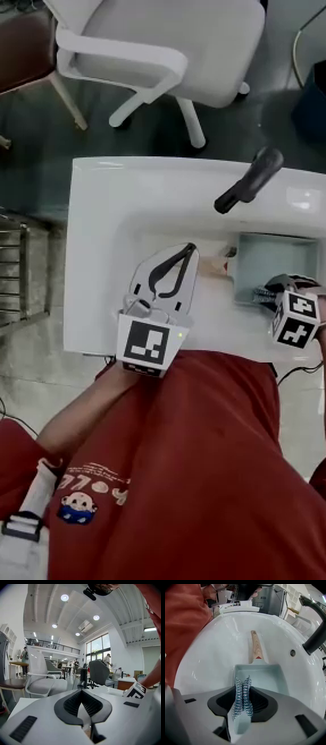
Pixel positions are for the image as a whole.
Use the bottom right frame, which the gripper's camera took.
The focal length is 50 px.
depth reading for the steel-wool scrubber at (242, 694) (inches)	3.4
depth of the square pale grey pan at (260, 675) (inches)	6.3
pixel (248, 693) range from camera (inches)	3.4
pixel (279, 632) camera distance (inches)	5.7
distance from camera to pixel (262, 659) (inches)	5.9
pixel (239, 682) camera distance (inches)	3.9
distance from camera to pixel (261, 679) (inches)	6.1
